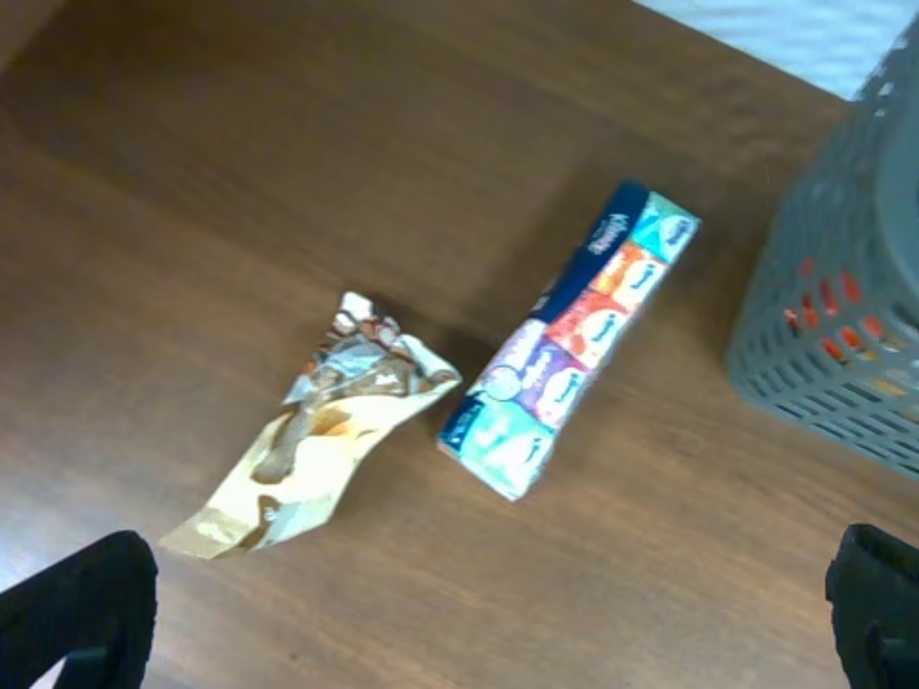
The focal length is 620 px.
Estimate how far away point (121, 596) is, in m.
0.089
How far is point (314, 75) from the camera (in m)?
0.571
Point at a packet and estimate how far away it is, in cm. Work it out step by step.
Location: (372, 379)
Edge pixels: (243, 552), (403, 336)
Apparent span = √((403 − 243)² + (552 − 336)²) = 269 px
Real span ≈ 18.0 cm
Distance from the camera = focal length × real span ÷ apparent span = 620 × 18.0 ÷ 269 = 41.5 cm
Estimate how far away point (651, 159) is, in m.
0.587
